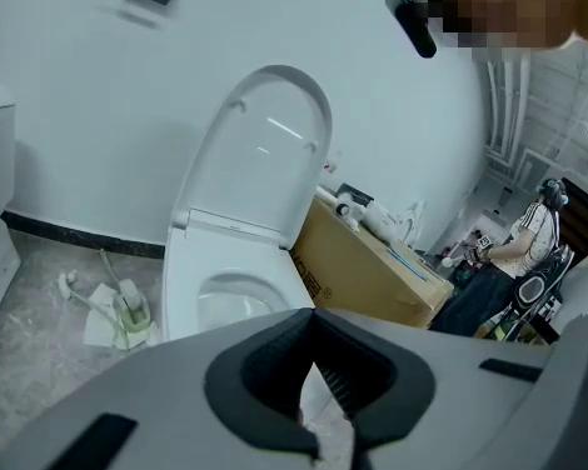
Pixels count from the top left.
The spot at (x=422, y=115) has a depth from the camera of 999 mm.
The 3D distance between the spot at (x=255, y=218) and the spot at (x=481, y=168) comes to 3760 mm.
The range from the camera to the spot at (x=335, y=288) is 550 mm.
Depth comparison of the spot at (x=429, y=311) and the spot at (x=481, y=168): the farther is the spot at (x=481, y=168).
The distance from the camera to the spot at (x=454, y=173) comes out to 1735 mm.
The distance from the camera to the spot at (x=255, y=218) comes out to 610 mm.
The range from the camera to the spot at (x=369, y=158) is 1030 mm.
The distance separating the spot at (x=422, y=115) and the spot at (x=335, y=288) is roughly 1333 mm.
